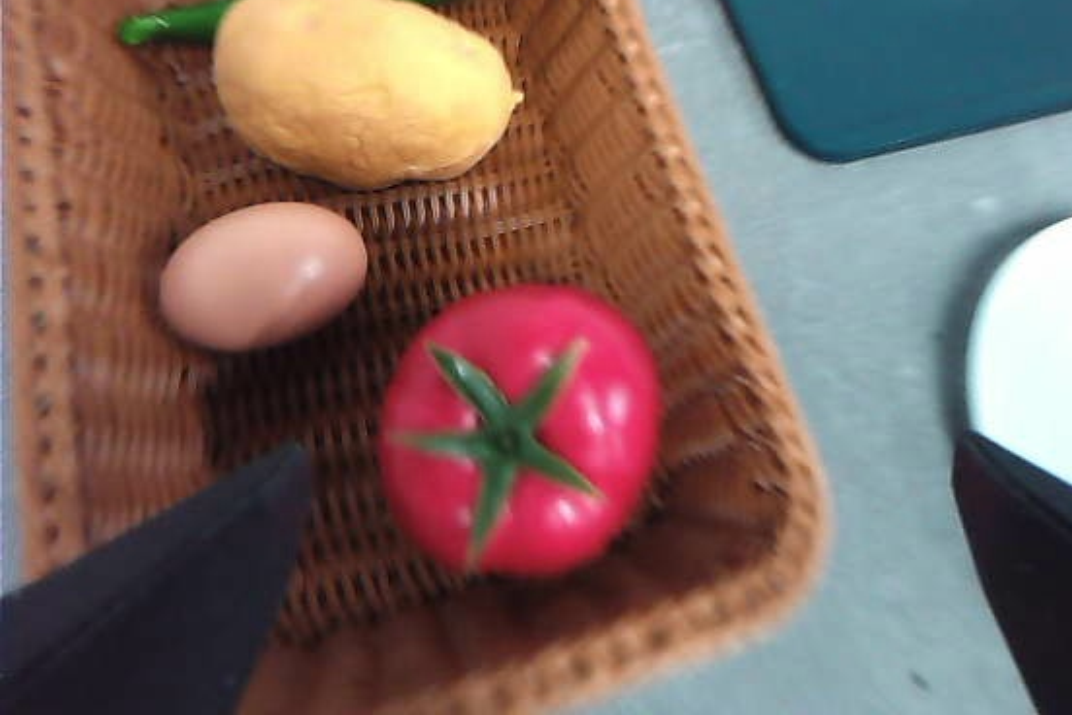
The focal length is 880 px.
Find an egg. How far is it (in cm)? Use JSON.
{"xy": [263, 274], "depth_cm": 26.2}
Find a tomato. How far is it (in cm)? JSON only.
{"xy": [519, 428], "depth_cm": 22.3}
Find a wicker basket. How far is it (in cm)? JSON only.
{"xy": [719, 267], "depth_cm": 27.2}
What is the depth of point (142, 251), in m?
0.274
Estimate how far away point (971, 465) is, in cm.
11.6
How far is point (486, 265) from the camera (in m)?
0.316
